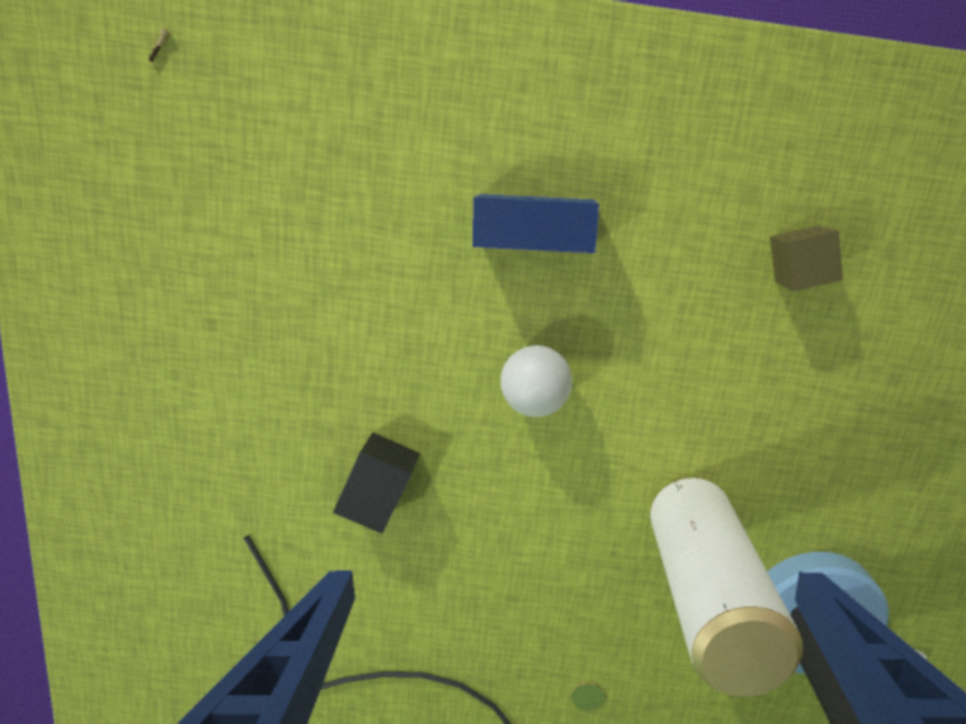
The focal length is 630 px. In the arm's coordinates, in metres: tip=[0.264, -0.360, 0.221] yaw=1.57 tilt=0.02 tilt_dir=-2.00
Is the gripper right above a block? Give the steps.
Block: pixel (535, 223)
Going straight down, the gripper lands at: (554, 280)
Offset right in the image ≈ -0.011 m
Offset up in the image ≈ 0.037 m
Image right, in the arm's axes = (cos(yaw), sin(yaw)) = (cos(1.57), sin(1.57)) = (0.001, 1.000)
Image up, in the arm's axes = (-sin(yaw), cos(yaw)) = (-1.000, 0.001)
Move = offset right × image right + offset up × image up = -0.011 × (0.001, 1.000) + 0.037 × (-1.000, 0.001) = (-0.037, -0.011) m
Target = tip + move = (0.264, -0.360) + (-0.037, -0.011) = (0.227, -0.371) m
Distance to move = √((-0.037)² + (-0.011)²) = 0.039 m
Lined up (within 0.02 m)? 0.039 ≥ 0.02, so no
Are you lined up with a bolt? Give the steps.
Bolt: pixel (159, 44)
Going straight down, the gripper lands at: (554, 280)
Offset right in the image ≈ -0.216 m
Offset up in the image ≈ 0.129 m
Image right, in the arm's axes = (cos(yaw), sin(yaw)) = (cos(1.57), sin(1.57)) = (0.001, 1.000)
Image up, in the arm's axes = (-sin(yaw), cos(yaw)) = (-1.000, 0.001)
Move = offset right × image right + offset up × image up = -0.216 × (0.001, 1.000) + 0.129 × (-1.000, 0.001) = (-0.129, -0.216) m
Target = tip + move = (0.264, -0.360) + (-0.129, -0.216) = (0.135, -0.576) m
Distance to move = √((-0.129)² + (-0.216)²) = 0.252 m
Lined up (within 0.02 m)? 0.252 ≥ 0.02, so no
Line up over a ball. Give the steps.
Ball: pixel (536, 380)
Going straight down, the gripper lands at: (554, 280)
Offset right in the image ≈ -0.010 m
Offset up in the image ≈ -0.050 m
Image right, in the arm's axes = (cos(yaw), sin(yaw)) = (cos(1.57), sin(1.57)) = (0.001, 1.000)
Image up, in the arm's axes = (-sin(yaw), cos(yaw)) = (-1.000, 0.001)
Move = offset right × image right + offset up × image up = -0.010 × (0.001, 1.000) + (-0.050) × (-1.000, 0.001) = (0.050, -0.010) m
Target = tip + move = (0.264, -0.360) + (0.050, -0.010) = (0.314, -0.370) m
Distance to move = √(0.050² + (-0.010)²) = 0.051 m
Lined up before moving (within 0.02 m)? 0.051 ≥ 0.02, so no
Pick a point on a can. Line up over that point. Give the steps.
Can: pixel (723, 592)
Going straight down, the gripper lands at: (554, 280)
Offset right in the image ≈ 0.083 m
Offset up in the image ≈ -0.133 m
Image right, in the arm's axes = (cos(yaw), sin(yaw)) = (cos(1.57), sin(1.57)) = (0.001, 1.000)
Image up, in the arm's axes = (-sin(yaw), cos(yaw)) = (-1.000, 0.001)
Move = offset right × image right + offset up × image up = 0.083 × (0.001, 1.000) + (-0.133) × (-1.000, 0.001) = (0.133, 0.083) m
Target = tip + move = (0.264, -0.360) + (0.133, 0.083) = (0.397, -0.277) m
Distance to move = √(0.133² + 0.083²) = 0.157 m
Lined up before moving (within 0.02 m)? 0.157 ≥ 0.02, so no
